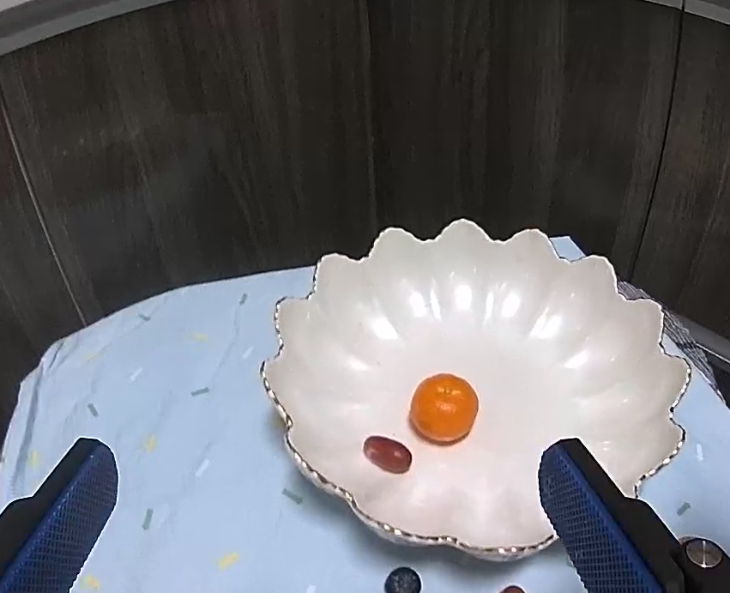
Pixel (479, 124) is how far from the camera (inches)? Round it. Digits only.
23
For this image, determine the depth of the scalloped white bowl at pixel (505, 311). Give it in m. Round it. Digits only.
0.43
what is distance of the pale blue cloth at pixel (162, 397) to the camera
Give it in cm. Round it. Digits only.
39
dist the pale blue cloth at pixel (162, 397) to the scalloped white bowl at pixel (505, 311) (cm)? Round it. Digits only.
29
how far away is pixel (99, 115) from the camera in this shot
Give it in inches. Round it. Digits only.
17
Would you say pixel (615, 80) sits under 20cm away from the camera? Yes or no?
No.
